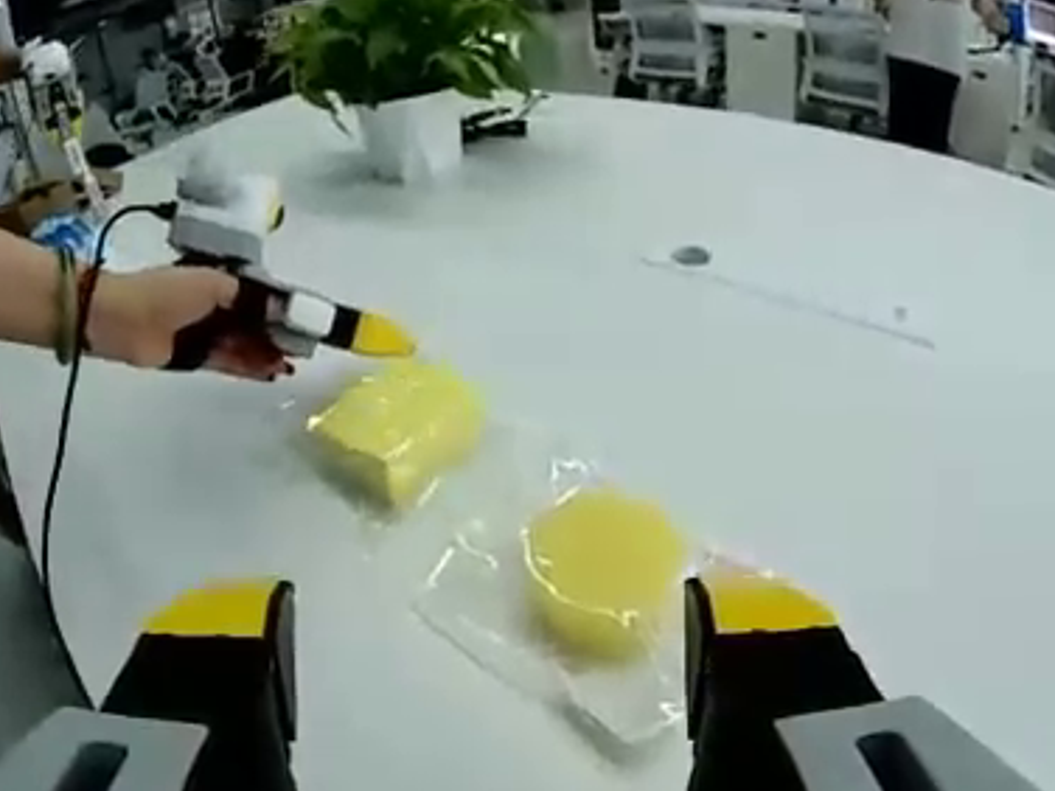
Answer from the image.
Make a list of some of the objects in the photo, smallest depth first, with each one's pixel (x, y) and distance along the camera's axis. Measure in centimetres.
1. clear plastic bag: [565, 584]; 24.9 cm
2. yellow sponge block: [607, 565]; 25.1 cm
3. yellow sponge block: [394, 430]; 34.5 cm
4. white plant pot: [411, 141]; 78.8 cm
5. gray mesh chair: [843, 79]; 243.4 cm
6. gray mesh chair: [217, 88]; 485.7 cm

